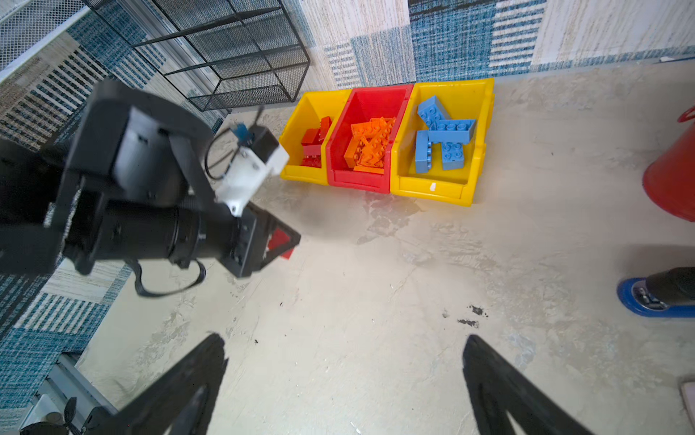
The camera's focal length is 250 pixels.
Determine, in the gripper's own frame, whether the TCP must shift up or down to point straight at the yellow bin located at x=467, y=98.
up
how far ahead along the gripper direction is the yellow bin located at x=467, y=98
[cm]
36.7 centimetres
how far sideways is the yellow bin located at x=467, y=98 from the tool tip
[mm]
204 millimetres to the right
